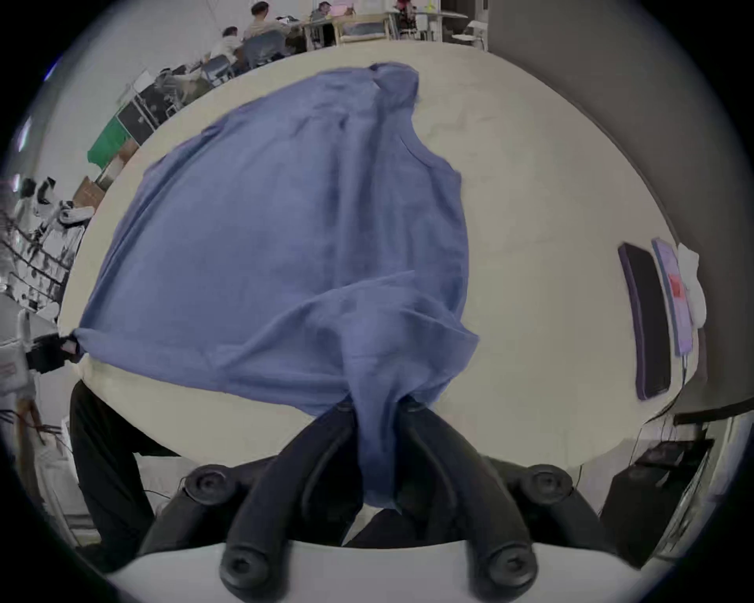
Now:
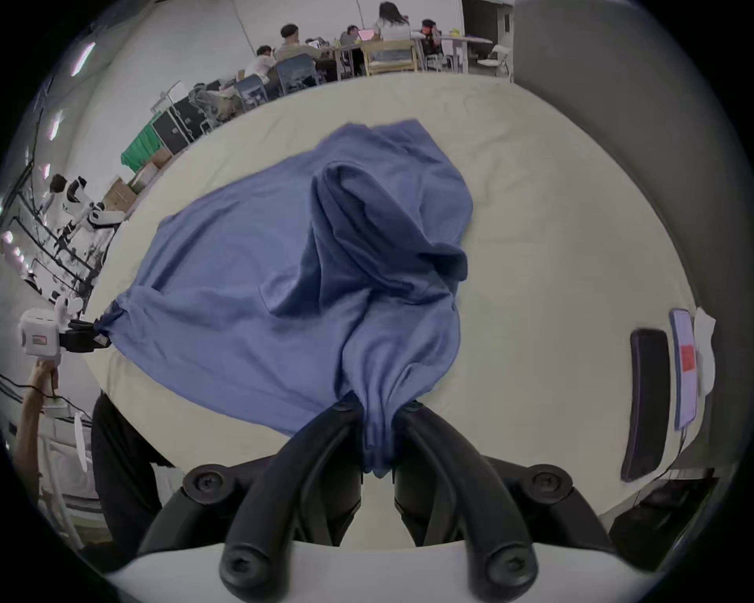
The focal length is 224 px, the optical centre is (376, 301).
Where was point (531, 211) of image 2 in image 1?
[498, 139]
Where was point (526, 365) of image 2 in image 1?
[515, 261]
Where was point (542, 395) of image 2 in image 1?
[539, 292]
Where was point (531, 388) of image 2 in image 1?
[526, 284]
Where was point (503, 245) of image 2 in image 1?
[472, 161]
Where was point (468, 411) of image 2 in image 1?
[462, 308]
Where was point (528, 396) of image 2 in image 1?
[524, 292]
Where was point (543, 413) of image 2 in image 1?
[545, 310]
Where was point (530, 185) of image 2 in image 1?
[495, 122]
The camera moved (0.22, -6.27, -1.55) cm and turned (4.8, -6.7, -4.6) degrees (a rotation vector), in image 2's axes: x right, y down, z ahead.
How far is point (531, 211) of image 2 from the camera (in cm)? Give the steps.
Same point in image 1: (498, 139)
Lens distortion: too large to triangulate
Depth by eye ~ 21.8 cm
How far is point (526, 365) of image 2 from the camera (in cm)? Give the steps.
Same point in image 1: (515, 261)
Lens distortion: too large to triangulate
Depth by eye ~ 15.4 cm
